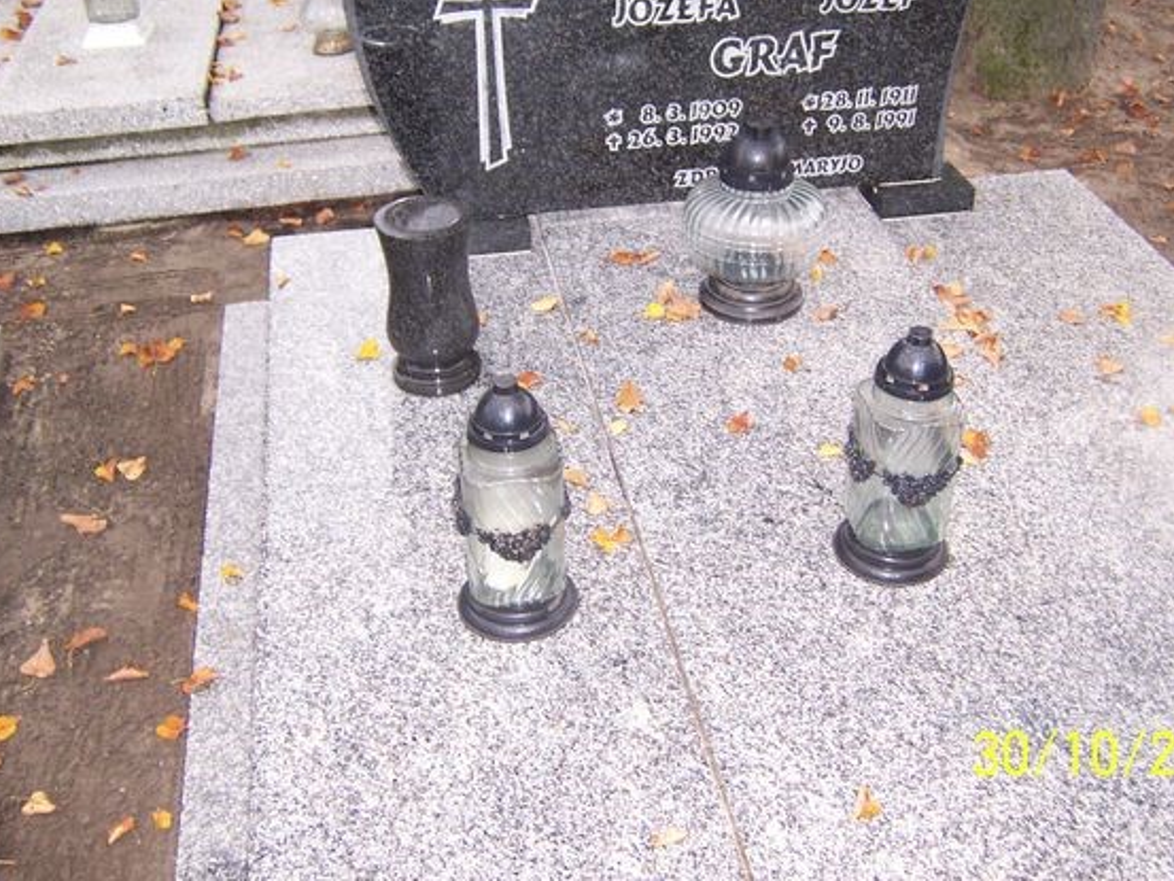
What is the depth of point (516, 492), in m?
1.403
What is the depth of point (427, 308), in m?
1.833
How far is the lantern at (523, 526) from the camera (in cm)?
147.4
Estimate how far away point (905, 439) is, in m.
1.499
